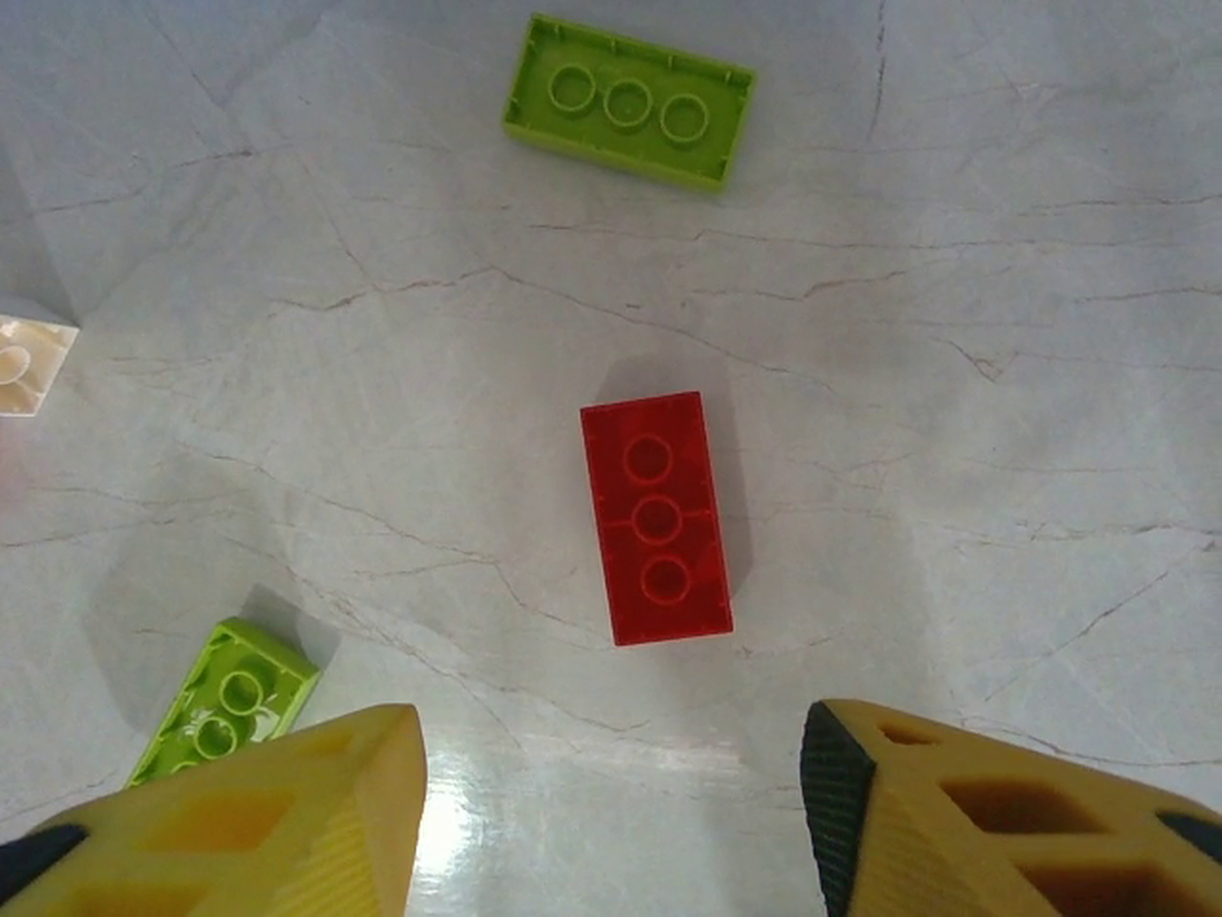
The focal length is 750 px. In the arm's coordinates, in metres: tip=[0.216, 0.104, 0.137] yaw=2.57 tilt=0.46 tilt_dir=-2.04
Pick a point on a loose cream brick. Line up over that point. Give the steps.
Loose cream brick: pixel (29, 365)
Going straight down, the gripper lands at: (632, 593)
Offset right in the picture ≈ -0.179 m
Offset up in the picture ≈ 0.067 m
Picture right, in the arm's axes = (cos(yaw), sin(yaw)) = (cos(2.57), sin(2.57)) = (-0.841, 0.541)
Picture up, in the arm's axes = (-sin(yaw), cos(yaw)) = (-0.541, -0.841)
Move = offset right × picture right + offset up × picture up = -0.179 × (-0.841, 0.541) + 0.067 × (-0.541, -0.841) = (0.114, -0.153) m
Target = tip + move = (0.216, 0.104) + (0.114, -0.153) = (0.330, -0.049) m
Distance to move = √(0.114² + (-0.153)²) = 0.191 m
Already lined up (within 0.02 m)? 0.191 ≥ 0.02, so no
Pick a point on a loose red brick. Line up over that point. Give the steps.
Loose red brick: pixel (653, 518)
Going straight down, the gripper lands at: (632, 593)
Offset right in the picture ≈ 0.006 m
Offset up in the picture ≈ 0.020 m
Picture right, in the arm's axes = (cos(yaw), sin(yaw)) = (cos(2.57), sin(2.57)) = (-0.841, 0.541)
Picture up, in the arm's axes = (-sin(yaw), cos(yaw)) = (-0.541, -0.841)
Move = offset right × picture right + offset up × picture up = 0.006 × (-0.841, 0.541) + 0.020 × (-0.541, -0.841) = (-0.016, -0.014) m
Target = tip + move = (0.216, 0.104) + (-0.016, -0.014) = (0.200, 0.090) m
Distance to move = √((-0.016)² + (-0.014)²) = 0.021 m
Already lined up (within 0.02 m)? 0.021 ≥ 0.02, so no
